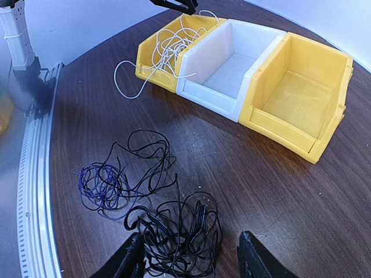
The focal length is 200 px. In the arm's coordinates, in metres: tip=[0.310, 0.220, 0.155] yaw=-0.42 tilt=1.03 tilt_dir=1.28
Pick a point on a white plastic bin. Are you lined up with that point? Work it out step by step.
White plastic bin: at (208, 95)
Going straight down, the gripper lands at: (217, 250)
Error right in the picture ~ 0.008 m (measured in the arm's xy plane; from this camera angle, the point appears left of the landing spot)
Error up in the picture ~ 0.205 m
Picture right, in the arm's axes = (cos(yaw), sin(yaw)) = (cos(-0.42), sin(-0.42)) = (0.913, -0.408)
Picture up, in the arm's axes = (-sin(yaw), cos(yaw)) = (0.408, 0.913)
Move = error right * picture right + error up * picture up = 0.008 * (0.913, -0.408) + 0.205 * (0.408, 0.913) = (0.091, 0.184) m
Target = tip + move = (0.310, 0.220) + (0.091, 0.184) = (0.401, 0.404) m
Length of the move = sqrt(0.091**2 + 0.184**2) = 0.205 m
Lined up (within 0.02 m)? 0.205 >= 0.02, so no
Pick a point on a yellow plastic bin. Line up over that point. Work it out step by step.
Yellow plastic bin: at (164, 80)
Going straight down, the gripper lands at: (217, 250)
Error right in the picture ~ -0.067 m
Error up in the picture ~ 0.267 m
Picture right, in the arm's axes = (cos(yaw), sin(yaw)) = (cos(-0.42), sin(-0.42)) = (0.913, -0.408)
Picture up, in the arm's axes = (-sin(yaw), cos(yaw)) = (0.408, 0.913)
Move = error right * picture right + error up * picture up = -0.067 * (0.913, -0.408) + 0.267 * (0.408, 0.913) = (0.048, 0.271) m
Target = tip + move = (0.310, 0.220) + (0.048, 0.271) = (0.358, 0.491) m
Length of the move = sqrt(0.048**2 + 0.271**2) = 0.275 m
Lined up before the move (within 0.02 m)? 0.275 >= 0.02, so no
